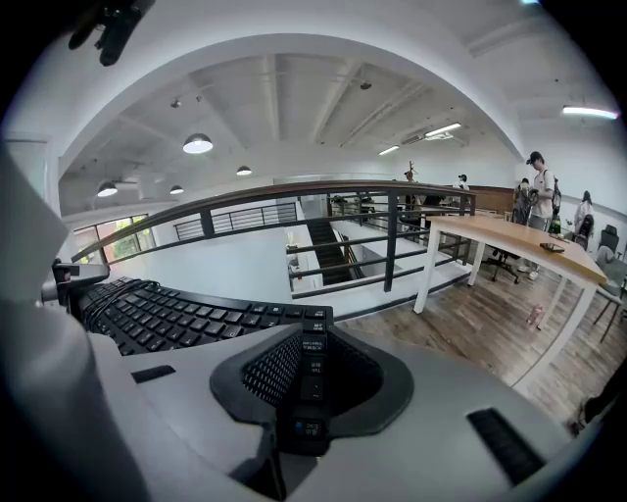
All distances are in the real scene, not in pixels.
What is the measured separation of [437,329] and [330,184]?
4.052 feet

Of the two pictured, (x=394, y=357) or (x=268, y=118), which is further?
(x=268, y=118)

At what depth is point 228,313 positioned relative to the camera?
125 mm

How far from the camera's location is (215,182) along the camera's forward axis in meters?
4.755

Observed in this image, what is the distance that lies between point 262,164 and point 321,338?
20.470 ft

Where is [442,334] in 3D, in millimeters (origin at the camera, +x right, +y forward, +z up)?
(872, 746, -557)

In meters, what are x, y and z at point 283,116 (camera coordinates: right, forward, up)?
(-0.921, 3.432, 4.088)

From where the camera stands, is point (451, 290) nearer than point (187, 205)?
No

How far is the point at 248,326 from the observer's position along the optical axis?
0.117m

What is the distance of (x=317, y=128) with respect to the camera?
160.79 inches

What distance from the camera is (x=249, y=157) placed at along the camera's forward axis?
4.729 meters

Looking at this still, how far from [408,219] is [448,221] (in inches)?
90.58

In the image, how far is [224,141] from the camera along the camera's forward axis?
3755 millimetres

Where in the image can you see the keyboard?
[167,316]

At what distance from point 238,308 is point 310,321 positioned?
2.77 inches

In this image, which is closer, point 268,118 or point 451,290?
point 451,290

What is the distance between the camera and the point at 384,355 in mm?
60

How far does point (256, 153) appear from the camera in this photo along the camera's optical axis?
185.94 inches
